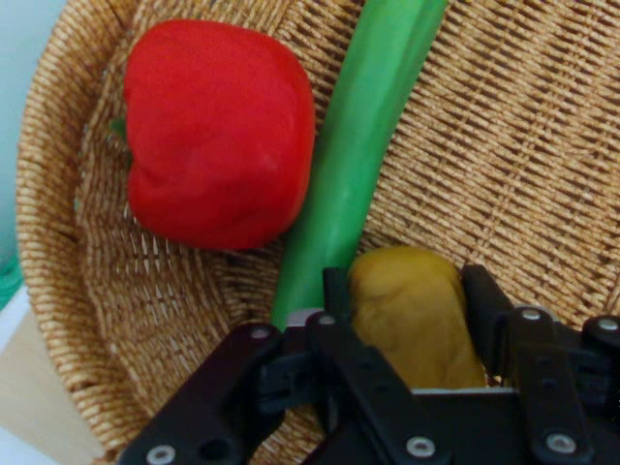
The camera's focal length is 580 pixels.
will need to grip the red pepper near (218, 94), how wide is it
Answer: About 6.0 centimetres
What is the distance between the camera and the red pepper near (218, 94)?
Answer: About 18.1 centimetres
